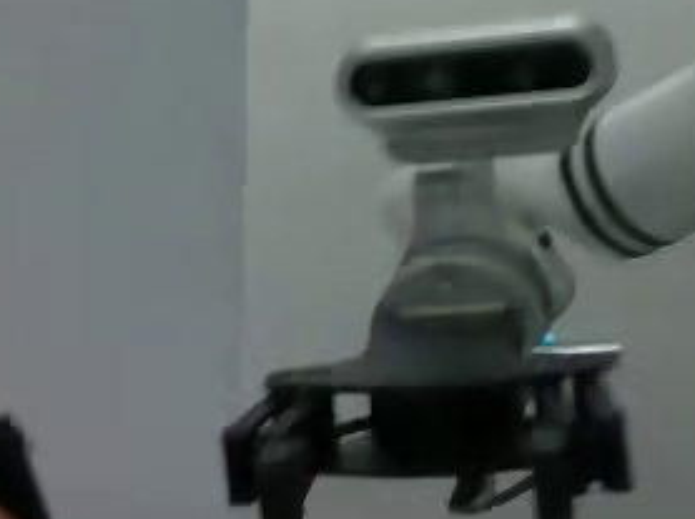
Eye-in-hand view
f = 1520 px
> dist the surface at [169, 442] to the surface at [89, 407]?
2.0 inches.
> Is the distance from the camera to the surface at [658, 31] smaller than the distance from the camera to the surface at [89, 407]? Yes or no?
No.
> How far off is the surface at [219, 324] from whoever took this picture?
35.9 inches.
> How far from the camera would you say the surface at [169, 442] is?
35.8 inches.
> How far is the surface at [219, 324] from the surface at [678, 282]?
84.5 inches.
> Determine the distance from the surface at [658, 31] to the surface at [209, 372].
80.5 inches.
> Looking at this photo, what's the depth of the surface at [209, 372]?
35.9 inches.
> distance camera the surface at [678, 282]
115.8 inches.
